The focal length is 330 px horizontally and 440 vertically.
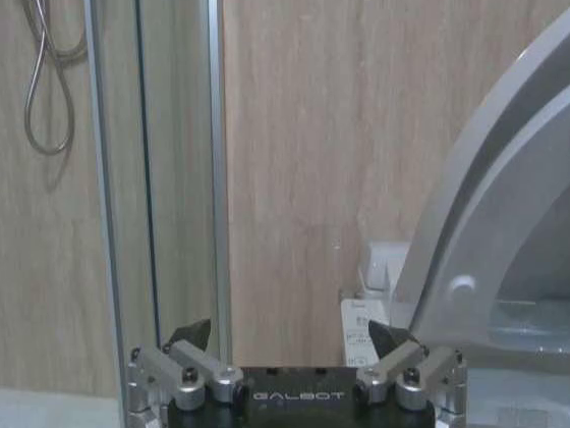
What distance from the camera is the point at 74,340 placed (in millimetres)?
1011

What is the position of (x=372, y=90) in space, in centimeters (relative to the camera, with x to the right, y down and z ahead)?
(23.3, -25.0, 90.1)

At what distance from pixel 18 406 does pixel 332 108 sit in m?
1.192

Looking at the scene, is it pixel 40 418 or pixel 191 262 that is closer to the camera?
pixel 191 262

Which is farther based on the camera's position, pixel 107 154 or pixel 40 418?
pixel 40 418

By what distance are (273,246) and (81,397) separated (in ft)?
2.375

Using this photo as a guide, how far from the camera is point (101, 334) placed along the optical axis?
3.291 ft

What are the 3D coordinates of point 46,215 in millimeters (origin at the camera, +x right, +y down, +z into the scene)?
(-724, 3, 978)

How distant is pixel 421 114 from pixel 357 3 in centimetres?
27.7

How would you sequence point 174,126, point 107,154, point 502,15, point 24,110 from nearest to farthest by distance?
point 107,154 < point 174,126 < point 502,15 < point 24,110

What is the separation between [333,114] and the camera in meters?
0.918

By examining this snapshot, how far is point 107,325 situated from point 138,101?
66.0 cm

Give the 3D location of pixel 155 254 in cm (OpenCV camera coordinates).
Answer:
(-22.0, 5.1, 55.0)

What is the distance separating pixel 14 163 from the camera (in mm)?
971

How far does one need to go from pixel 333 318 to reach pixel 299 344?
11.7 cm

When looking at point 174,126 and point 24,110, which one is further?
point 24,110

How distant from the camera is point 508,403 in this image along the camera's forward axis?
20.86 inches

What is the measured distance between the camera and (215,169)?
0.913 meters

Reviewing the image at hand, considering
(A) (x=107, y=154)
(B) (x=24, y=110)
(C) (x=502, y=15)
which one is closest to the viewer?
(A) (x=107, y=154)

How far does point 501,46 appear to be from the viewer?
840 mm

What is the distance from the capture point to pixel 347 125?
0.919 m

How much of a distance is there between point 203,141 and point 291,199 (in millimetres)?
273

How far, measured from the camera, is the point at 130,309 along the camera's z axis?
1.698 feet
